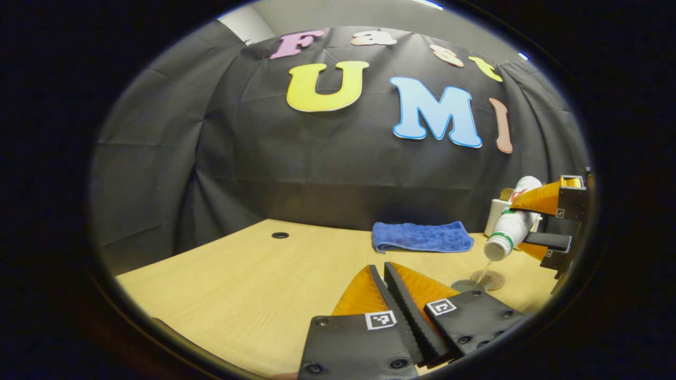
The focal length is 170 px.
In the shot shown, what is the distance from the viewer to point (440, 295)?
7.0cm

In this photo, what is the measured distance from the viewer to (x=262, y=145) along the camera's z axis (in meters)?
0.604

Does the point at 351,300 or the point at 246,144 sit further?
the point at 246,144

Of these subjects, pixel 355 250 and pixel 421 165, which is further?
pixel 421 165

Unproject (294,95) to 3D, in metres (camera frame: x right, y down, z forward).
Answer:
(-0.180, -0.456, 0.575)

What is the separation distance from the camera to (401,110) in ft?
1.799

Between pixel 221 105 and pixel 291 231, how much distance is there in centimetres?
75.2

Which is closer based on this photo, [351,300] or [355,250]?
[351,300]

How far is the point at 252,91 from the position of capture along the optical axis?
0.572 m

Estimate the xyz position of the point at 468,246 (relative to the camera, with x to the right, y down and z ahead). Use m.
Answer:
(0.419, 0.201, 0.391)

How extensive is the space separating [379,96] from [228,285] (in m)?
0.812

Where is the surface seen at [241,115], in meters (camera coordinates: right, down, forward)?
(-0.427, -0.382, 0.578)

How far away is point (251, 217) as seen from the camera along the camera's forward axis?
67.7cm

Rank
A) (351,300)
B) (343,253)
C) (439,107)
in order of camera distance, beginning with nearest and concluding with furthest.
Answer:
(351,300), (343,253), (439,107)

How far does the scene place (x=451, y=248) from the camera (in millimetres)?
403

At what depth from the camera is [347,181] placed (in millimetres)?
598

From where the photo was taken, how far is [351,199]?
0.608 metres

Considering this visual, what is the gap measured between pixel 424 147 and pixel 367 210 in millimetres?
348

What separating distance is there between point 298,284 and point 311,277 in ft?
0.122

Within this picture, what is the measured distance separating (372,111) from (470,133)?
0.422m

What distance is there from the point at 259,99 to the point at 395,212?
2.610 ft

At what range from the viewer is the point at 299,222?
661 mm

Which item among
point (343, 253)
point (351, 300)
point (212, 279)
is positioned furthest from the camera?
point (343, 253)
